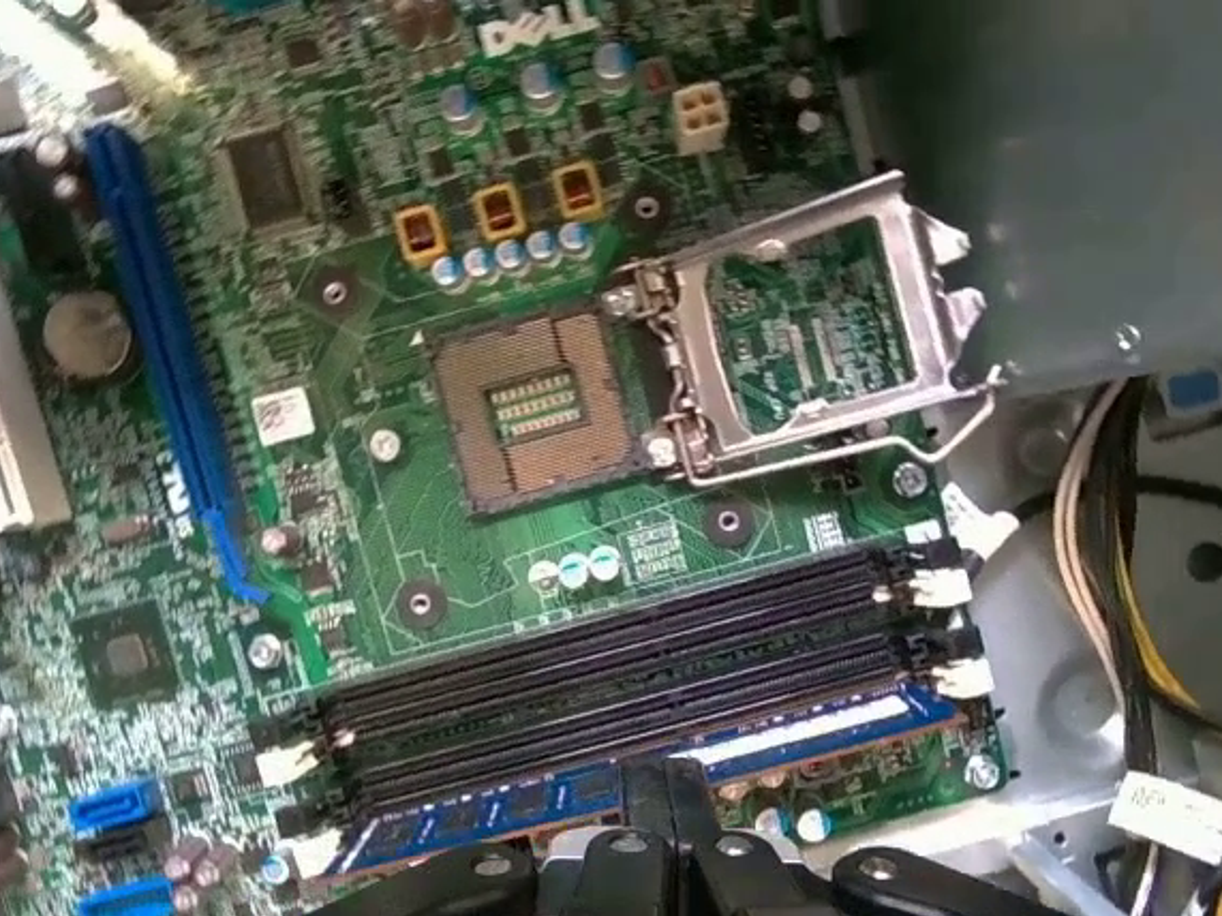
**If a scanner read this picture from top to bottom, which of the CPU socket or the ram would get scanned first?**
The CPU socket

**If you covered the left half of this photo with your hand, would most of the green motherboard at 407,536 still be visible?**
No

